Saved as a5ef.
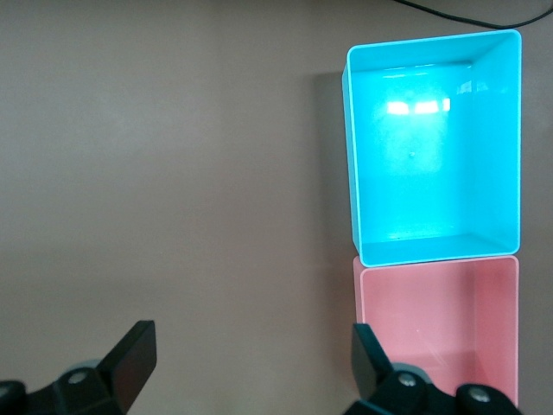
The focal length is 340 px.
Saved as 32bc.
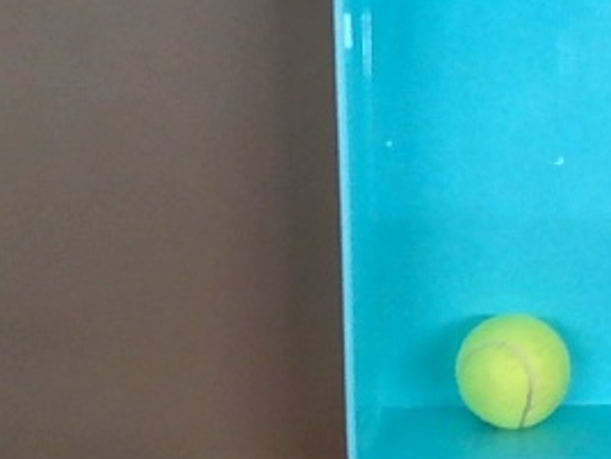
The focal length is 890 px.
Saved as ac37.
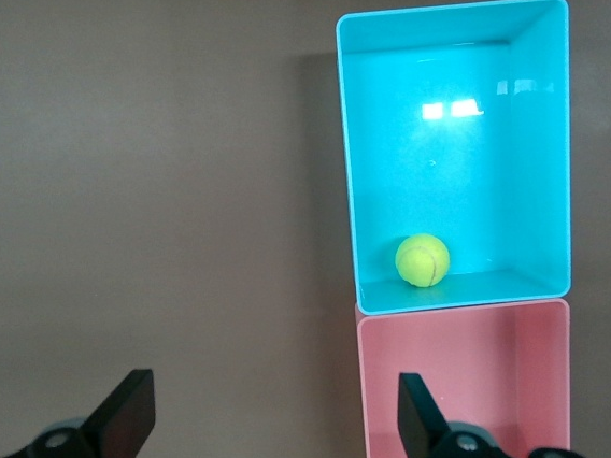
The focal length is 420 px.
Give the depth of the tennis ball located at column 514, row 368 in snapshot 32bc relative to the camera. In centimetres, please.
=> 47.6 cm, roughly.
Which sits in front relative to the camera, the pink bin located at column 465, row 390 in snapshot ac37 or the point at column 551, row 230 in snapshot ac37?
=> That would be the point at column 551, row 230 in snapshot ac37.
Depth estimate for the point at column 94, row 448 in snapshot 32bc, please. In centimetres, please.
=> Somewhere near 56.9 cm.
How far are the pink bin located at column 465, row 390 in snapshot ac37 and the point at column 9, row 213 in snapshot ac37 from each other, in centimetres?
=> It's about 66.7 cm.
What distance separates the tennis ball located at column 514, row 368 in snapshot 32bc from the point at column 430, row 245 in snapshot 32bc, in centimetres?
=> That's roughly 9.8 cm.
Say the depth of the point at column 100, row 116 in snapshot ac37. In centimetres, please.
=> 53.1 cm from the camera.
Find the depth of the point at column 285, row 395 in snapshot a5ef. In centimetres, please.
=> 64.9 cm from the camera.
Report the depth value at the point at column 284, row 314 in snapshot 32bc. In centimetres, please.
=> I'd say 54.8 cm.
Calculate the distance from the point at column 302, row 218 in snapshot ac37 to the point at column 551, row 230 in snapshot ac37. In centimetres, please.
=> Just about 29.8 cm.
